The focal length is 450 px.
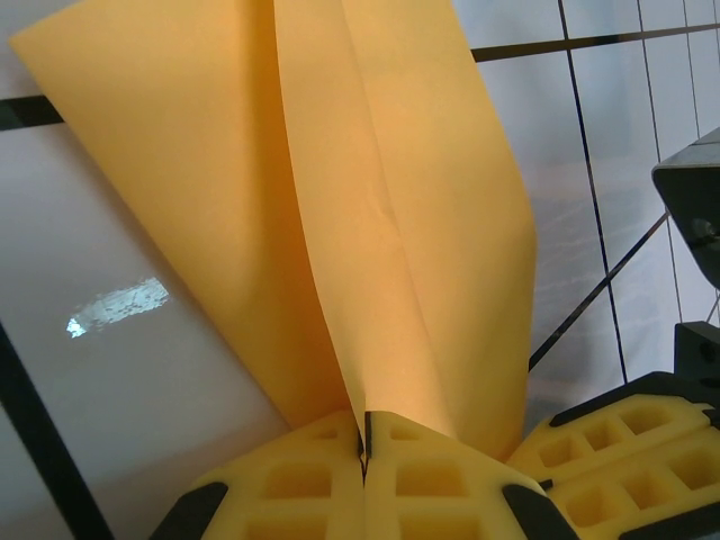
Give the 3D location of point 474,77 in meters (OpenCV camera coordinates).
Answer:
(0.034, -0.057, 0.129)

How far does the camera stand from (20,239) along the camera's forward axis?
60mm

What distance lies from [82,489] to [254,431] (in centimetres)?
2.8

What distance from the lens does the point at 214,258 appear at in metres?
0.076

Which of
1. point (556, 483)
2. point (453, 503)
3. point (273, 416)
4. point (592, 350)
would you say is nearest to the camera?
point (453, 503)

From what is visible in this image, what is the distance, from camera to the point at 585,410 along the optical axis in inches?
5.12

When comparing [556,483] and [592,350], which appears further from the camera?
[592,350]

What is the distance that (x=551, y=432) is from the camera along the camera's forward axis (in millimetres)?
129

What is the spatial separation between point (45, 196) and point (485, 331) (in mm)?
109

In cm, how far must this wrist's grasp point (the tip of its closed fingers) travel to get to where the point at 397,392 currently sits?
1.4

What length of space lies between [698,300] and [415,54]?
30.3 centimetres

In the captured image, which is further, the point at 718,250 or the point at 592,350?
the point at 592,350

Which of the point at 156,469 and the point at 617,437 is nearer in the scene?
the point at 156,469

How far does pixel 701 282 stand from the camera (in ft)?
1.027

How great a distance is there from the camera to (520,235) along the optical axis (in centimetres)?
14.3

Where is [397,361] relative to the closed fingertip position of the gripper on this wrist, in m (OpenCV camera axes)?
(0.008, -0.014, 0.009)

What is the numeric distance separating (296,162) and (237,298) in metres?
0.028

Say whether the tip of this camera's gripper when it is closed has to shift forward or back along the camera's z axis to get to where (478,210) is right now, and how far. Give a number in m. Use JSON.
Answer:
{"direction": "forward", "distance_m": 0.033}

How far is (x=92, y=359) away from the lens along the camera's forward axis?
0.066 meters

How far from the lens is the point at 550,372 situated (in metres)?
0.160

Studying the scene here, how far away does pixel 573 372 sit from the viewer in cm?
17.2

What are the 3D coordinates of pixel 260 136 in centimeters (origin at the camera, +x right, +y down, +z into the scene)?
(-1.8, -2.5, 8.1)

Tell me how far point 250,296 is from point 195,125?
3.0 centimetres

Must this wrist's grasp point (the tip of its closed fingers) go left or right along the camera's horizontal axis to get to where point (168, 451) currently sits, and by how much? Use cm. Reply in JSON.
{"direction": "left", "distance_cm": 3.3}

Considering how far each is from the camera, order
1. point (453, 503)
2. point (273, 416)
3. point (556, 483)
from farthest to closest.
1. point (556, 483)
2. point (273, 416)
3. point (453, 503)

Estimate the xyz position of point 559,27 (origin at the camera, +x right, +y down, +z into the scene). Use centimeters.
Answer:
(7.8, -9.5, 17.1)
